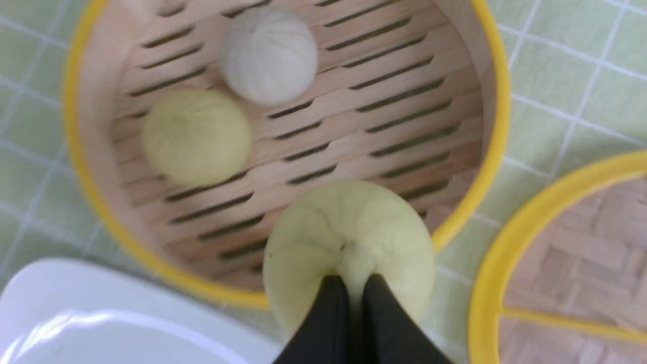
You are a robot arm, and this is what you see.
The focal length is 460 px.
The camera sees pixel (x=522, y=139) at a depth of 26.4cm.
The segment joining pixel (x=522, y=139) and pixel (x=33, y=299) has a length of 29.4cm.
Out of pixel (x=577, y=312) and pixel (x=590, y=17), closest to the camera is pixel (x=577, y=312).
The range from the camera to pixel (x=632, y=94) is 25.9cm.
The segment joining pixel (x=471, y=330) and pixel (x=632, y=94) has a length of 16.1cm.
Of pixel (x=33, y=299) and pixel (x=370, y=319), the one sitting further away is pixel (x=33, y=299).
